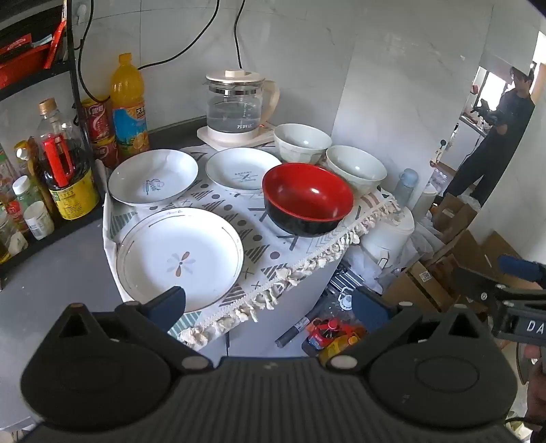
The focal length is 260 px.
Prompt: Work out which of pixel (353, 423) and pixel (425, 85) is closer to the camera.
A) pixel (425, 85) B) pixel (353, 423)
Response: B) pixel (353, 423)

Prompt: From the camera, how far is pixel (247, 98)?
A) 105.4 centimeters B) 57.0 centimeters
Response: B) 57.0 centimeters

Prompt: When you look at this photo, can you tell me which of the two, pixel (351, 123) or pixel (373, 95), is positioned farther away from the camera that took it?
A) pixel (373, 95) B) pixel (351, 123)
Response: B) pixel (351, 123)

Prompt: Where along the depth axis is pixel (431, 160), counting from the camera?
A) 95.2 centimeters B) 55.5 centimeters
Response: A) 95.2 centimeters

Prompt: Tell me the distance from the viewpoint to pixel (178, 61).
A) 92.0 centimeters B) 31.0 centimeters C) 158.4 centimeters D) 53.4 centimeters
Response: D) 53.4 centimeters

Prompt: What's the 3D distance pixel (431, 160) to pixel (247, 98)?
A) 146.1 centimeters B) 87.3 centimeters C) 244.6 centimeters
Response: B) 87.3 centimeters

